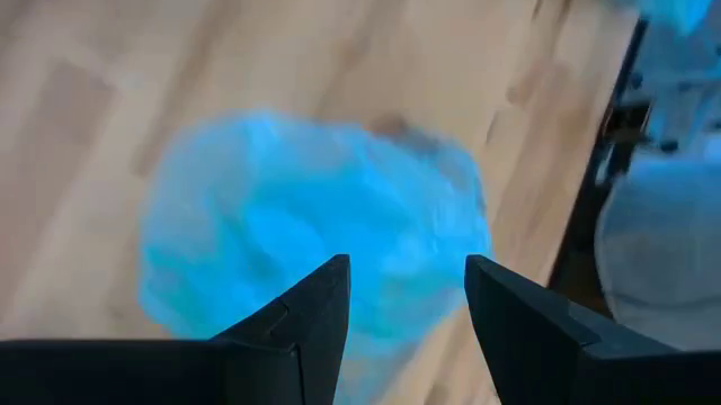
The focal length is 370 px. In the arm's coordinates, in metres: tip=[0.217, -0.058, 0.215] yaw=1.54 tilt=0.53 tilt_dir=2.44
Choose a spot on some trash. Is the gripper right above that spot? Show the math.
Trash: pixel (284, 191)
Spot straight below the gripper: (303, 246)
Error right in the image ≈ -0.013 m
Error up in the image ≈ 0.038 m
Image right, in the arm's axes = (cos(yaw), sin(yaw)) = (cos(1.54), sin(1.54)) = (0.031, 1.000)
Image up, in the arm's axes = (-sin(yaw), cos(yaw)) = (-1.000, 0.031)
Move = error right · image right + error up · image up = -0.013 · (0.031, 1.000) + 0.038 · (-1.000, 0.031) = (-0.038, -0.012) m
New position = tip + move = (0.217, -0.058) + (-0.038, -0.012) = (0.179, -0.070) m
Length of the move = √((-0.038)² + (-0.012)²) = 0.040 m
Lined up (within 0.02 m)? 0.040 ≥ 0.02, so no
